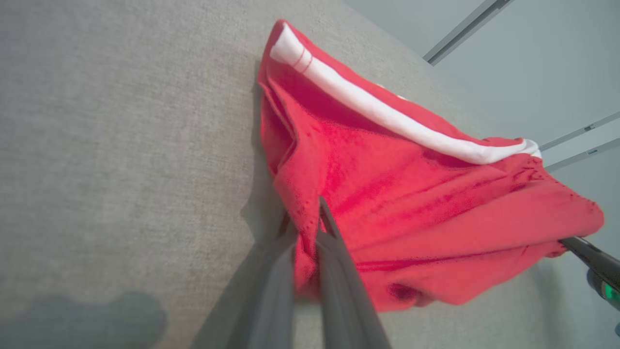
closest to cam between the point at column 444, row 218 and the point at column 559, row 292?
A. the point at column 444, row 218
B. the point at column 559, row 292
A.
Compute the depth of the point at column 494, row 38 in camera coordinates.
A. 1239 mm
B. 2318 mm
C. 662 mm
C.
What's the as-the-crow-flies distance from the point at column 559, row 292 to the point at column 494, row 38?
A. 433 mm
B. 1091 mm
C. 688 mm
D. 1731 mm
C.
